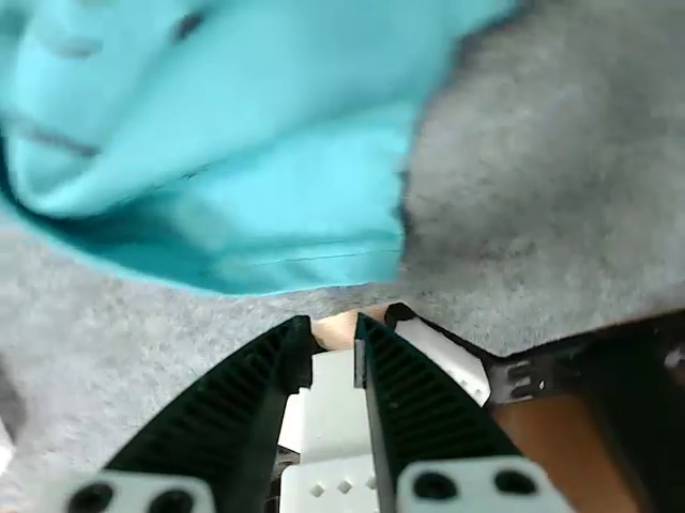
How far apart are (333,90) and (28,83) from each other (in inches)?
3.68

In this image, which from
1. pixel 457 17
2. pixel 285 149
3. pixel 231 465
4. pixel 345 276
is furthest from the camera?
pixel 345 276

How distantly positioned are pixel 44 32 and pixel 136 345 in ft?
0.44

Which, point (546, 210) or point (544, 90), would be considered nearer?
point (544, 90)

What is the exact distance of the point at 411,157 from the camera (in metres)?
0.17

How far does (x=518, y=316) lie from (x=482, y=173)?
0.08 meters

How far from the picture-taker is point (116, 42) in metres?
0.14

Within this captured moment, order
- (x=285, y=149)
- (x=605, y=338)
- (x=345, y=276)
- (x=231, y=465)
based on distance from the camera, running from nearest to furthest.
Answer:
(x=231, y=465), (x=285, y=149), (x=345, y=276), (x=605, y=338)

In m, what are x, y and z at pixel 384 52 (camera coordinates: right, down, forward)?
(0.017, -0.061, 0.149)

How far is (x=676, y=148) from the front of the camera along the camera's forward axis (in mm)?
178

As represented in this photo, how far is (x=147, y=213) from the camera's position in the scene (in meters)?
0.18

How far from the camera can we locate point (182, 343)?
0.734ft

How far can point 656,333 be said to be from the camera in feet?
0.76

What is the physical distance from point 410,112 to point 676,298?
0.527ft

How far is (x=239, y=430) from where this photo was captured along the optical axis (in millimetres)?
91

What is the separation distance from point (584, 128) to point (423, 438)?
133 mm

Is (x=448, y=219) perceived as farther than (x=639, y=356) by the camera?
No

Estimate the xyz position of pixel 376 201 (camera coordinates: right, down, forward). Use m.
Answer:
(0.018, -0.019, 0.181)

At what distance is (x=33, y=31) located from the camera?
0.14 m

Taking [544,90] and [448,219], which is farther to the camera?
[448,219]

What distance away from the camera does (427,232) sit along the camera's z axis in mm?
191

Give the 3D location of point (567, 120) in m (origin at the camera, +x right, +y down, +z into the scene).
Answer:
(0.082, -0.045, 0.167)

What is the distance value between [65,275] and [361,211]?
12.0 cm
